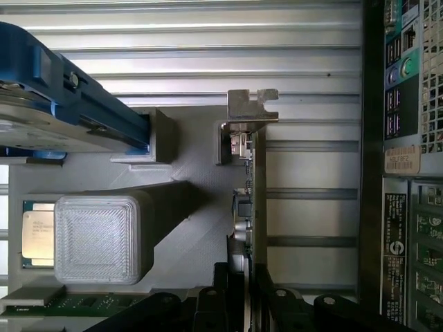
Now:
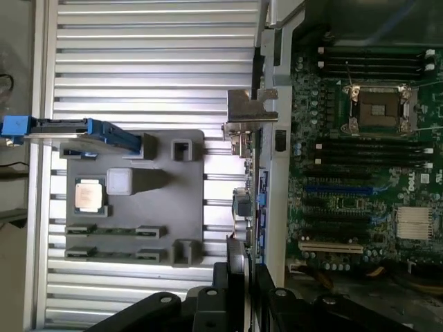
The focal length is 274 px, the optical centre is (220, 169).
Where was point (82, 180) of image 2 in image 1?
[36, 206]
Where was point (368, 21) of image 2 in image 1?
out of view
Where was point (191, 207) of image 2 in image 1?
hidden
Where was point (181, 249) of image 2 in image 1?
out of view
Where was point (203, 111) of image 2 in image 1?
[263, 72]
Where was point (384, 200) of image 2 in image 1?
out of view
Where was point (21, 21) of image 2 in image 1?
out of view
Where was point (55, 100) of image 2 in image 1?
out of view
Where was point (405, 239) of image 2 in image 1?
out of view
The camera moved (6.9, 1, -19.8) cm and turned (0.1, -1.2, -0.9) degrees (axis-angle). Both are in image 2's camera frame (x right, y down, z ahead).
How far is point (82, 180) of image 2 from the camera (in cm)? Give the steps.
In image 1: (36, 206)
Lens distortion: small
Without the rotation = (36, 206) rotated by (-0.1, 1.2, 0.9) degrees = (44, 203)
Disparity in x = 44 − 82 = -38 px
Pixels from centre = 44 − 220 = -176 px
Depth = (focal length × move right − pixels from centre × move ahead) / disparity = (274 × 6.9 − (-176) × (-19.8)) / (-38) = (1890.6 − 3484.8) / (-38) = -1594.2 / (-38) = 42.0 cm
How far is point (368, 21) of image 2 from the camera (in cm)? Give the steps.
In image 1: out of view, so can't triangulate
Estimated depth ≈ 33.1 cm
